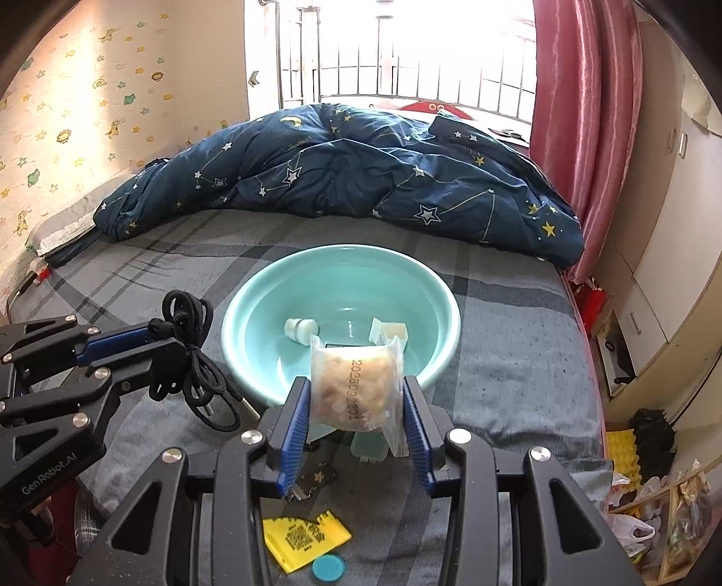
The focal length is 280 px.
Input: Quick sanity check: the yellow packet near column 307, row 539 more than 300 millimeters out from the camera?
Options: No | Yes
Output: No
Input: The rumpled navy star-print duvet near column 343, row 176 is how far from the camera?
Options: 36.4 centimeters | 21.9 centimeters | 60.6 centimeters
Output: 60.6 centimeters
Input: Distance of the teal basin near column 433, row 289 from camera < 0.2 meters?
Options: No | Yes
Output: No
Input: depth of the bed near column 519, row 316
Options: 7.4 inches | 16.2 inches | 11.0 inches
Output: 16.2 inches
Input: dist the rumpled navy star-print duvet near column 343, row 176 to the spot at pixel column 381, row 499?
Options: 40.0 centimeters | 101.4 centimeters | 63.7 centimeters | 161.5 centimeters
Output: 63.7 centimeters
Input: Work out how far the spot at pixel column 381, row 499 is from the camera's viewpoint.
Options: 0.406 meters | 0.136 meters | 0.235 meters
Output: 0.235 meters
